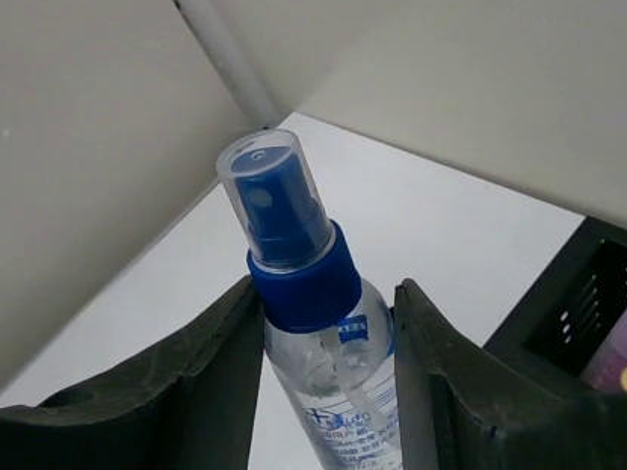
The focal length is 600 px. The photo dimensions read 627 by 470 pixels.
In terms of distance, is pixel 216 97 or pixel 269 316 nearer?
pixel 269 316

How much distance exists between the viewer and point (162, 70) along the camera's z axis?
0.65 m

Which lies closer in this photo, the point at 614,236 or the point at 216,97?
the point at 614,236

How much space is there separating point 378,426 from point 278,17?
1.610 ft

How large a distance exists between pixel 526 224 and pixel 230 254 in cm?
28.5

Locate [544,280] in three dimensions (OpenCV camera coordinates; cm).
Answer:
(11.9, 2.3, 30.0)

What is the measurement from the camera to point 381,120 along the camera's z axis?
0.58 m

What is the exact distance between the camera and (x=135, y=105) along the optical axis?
0.65 metres

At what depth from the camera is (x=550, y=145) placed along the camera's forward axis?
16.91 inches

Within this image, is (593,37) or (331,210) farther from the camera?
(331,210)

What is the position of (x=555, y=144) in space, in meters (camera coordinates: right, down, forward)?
(0.179, -0.067, 0.425)

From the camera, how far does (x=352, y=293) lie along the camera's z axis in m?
0.14

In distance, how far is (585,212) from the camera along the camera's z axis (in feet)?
1.51

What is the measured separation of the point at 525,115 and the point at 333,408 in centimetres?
34.1

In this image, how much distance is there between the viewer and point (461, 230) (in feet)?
1.65

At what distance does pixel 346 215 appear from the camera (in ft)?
1.86

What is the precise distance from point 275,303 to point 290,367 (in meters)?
0.02
